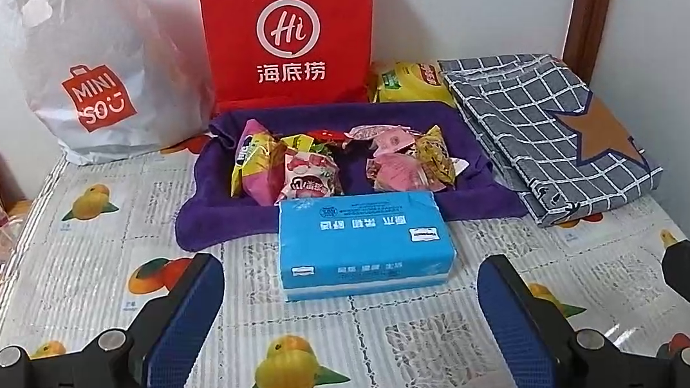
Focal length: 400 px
Which side edge of the image, left or right, would the white MINISO plastic bag at <105, 81> reach if pushed sideways along the longest route out?
=> Right.
In a selfie-style mirrored version of this photo, is the purple towel at <213, 217> on the left side?
=> No.
Which side of the image centre is crowded by the purple towel at <213, 217>, left or right?
=> Left.
